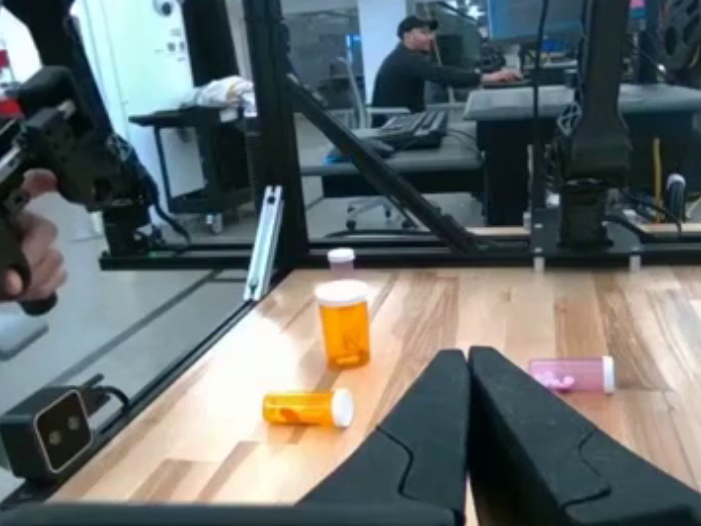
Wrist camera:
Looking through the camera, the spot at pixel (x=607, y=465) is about 64 millimetres away.
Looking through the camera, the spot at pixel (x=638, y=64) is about 1431 millimetres away.
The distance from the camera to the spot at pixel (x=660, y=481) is 61 millimetres.
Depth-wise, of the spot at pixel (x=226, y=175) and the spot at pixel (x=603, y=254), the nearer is the spot at pixel (x=603, y=254).
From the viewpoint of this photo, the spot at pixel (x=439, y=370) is 94 millimetres away.
